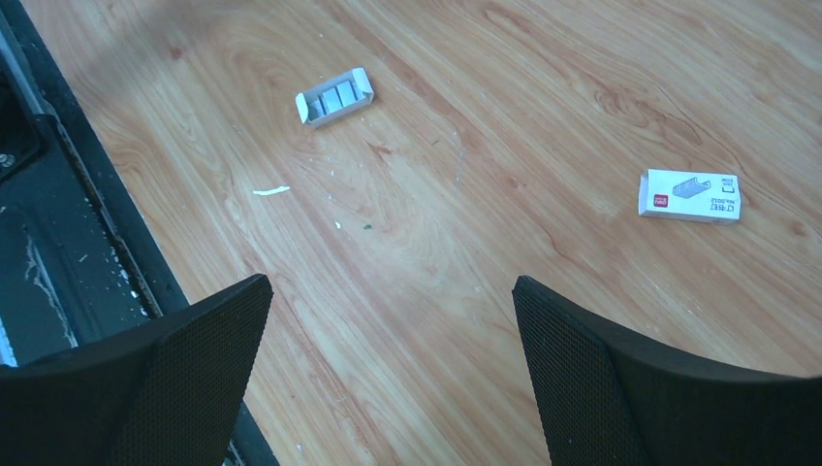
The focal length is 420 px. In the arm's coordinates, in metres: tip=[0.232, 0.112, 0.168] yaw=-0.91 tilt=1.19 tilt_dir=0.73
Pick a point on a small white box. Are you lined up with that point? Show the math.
Small white box: pixel (694, 196)
Where the gripper would land if lowered straight down: (438, 326)
Error right in the image ~ 0.172 m
Error up in the image ~ 0.076 m
Image right, in the arm's axes = (cos(yaw), sin(yaw)) = (cos(-0.91), sin(-0.91)) = (0.614, -0.790)
Image up, in the arm's axes = (-sin(yaw), cos(yaw)) = (0.790, 0.614)
Move = error right * image right + error up * image up = 0.172 * (0.614, -0.790) + 0.076 * (0.790, 0.614) = (0.166, -0.089) m
New position = tip + move = (0.232, 0.112) + (0.166, -0.089) = (0.398, 0.023) m
Distance to move = sqrt(0.166**2 + (-0.089)**2) = 0.188 m
Lined up (within 0.02 m)? 0.188 >= 0.02, so no
